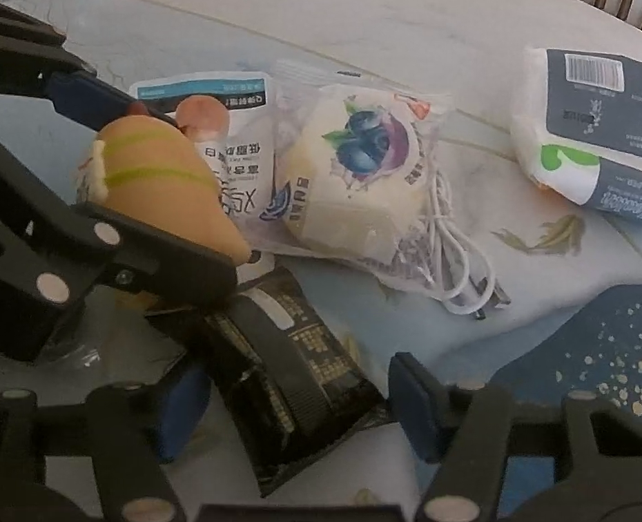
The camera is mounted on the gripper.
In the comparison between the point at (1, 51) and the point at (634, 353), the closer to the camera is the point at (1, 51).
For the point at (43, 55) versus the point at (550, 251), closer to the camera is the point at (43, 55).
Comparing the point at (223, 284) with the point at (550, 204), the nearer to the camera is the point at (223, 284).
The distance between the camera and the point at (429, 37) comes out to 34.0 cm.
